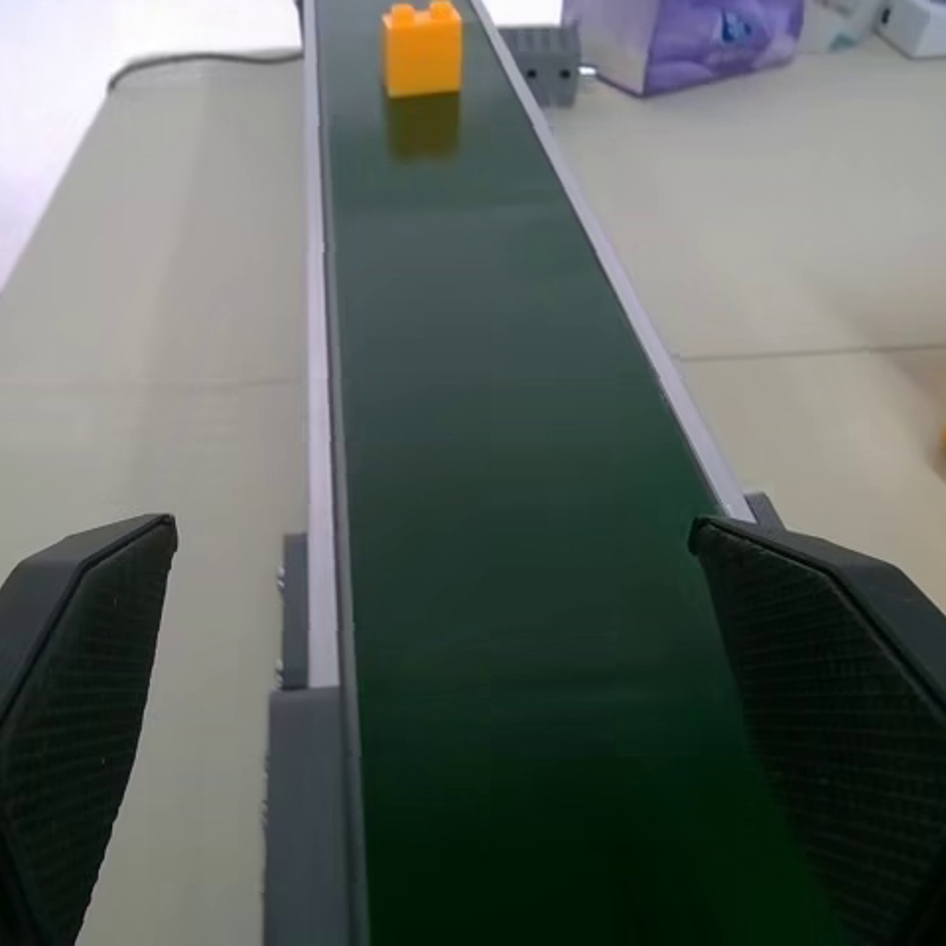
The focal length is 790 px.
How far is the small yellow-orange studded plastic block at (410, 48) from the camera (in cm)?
33.0
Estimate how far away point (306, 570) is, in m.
0.15
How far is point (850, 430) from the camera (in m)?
0.28
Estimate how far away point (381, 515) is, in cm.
15.6
